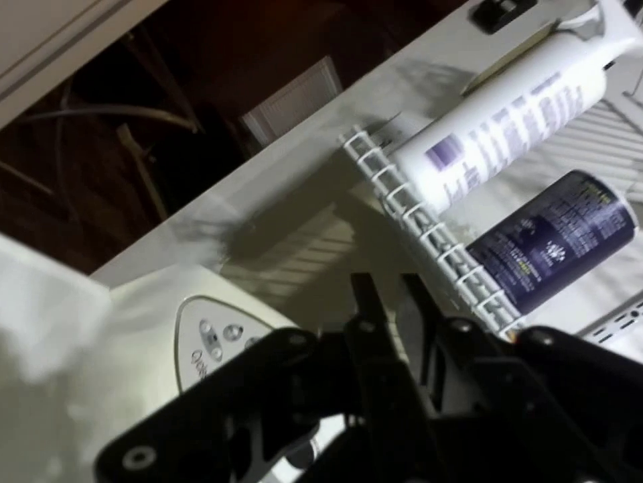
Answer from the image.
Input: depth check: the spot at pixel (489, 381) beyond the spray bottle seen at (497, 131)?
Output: No
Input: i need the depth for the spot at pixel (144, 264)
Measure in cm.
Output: Roughly 92.5 cm
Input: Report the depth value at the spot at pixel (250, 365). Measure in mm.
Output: Roughly 109 mm
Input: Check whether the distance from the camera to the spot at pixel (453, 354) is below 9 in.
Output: Yes
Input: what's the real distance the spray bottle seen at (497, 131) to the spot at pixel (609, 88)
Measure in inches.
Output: Roughly 15.1 in
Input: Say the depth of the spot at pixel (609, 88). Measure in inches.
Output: Roughly 29.2 in
